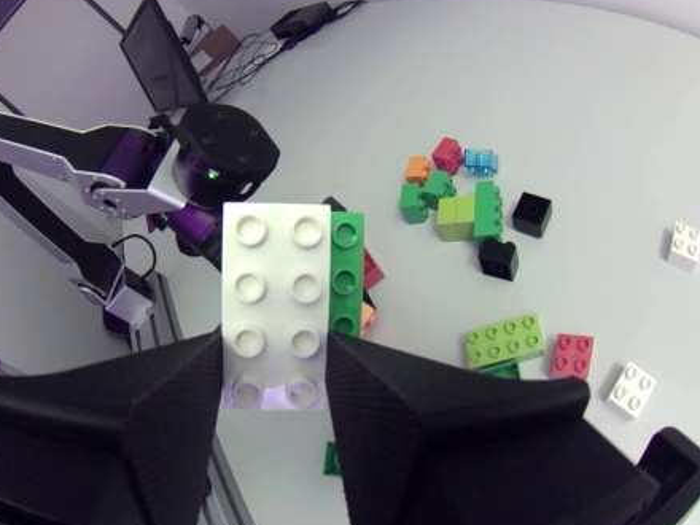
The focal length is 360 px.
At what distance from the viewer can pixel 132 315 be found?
19.35 inches

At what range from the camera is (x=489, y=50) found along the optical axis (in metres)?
0.486

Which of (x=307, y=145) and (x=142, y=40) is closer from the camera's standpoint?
(x=307, y=145)

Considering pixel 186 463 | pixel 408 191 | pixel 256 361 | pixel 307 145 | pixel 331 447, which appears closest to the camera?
pixel 186 463

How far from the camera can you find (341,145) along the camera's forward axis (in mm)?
542

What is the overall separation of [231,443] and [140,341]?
238 mm

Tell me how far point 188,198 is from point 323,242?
166 millimetres

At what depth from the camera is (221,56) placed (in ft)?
6.317

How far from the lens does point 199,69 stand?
6.269 ft

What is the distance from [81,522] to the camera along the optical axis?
0.075ft

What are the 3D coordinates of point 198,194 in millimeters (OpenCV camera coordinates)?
(-102, -46, 226)

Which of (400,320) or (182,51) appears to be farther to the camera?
(182,51)

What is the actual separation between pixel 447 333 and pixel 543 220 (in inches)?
5.20

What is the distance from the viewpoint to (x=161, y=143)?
239 millimetres

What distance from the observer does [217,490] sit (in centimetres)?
28.3

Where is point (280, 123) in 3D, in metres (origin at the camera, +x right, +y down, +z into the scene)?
(-0.135, -0.285, 0.693)

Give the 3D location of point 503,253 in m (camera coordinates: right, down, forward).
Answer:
(0.131, -0.006, 0.289)

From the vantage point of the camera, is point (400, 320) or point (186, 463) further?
point (400, 320)

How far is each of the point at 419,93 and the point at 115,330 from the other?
2.020 metres

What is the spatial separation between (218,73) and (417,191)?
122.8cm

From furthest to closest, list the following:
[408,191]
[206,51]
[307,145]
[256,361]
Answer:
[206,51]
[307,145]
[408,191]
[256,361]

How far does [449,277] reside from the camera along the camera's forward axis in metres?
0.340

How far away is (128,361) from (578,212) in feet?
1.193
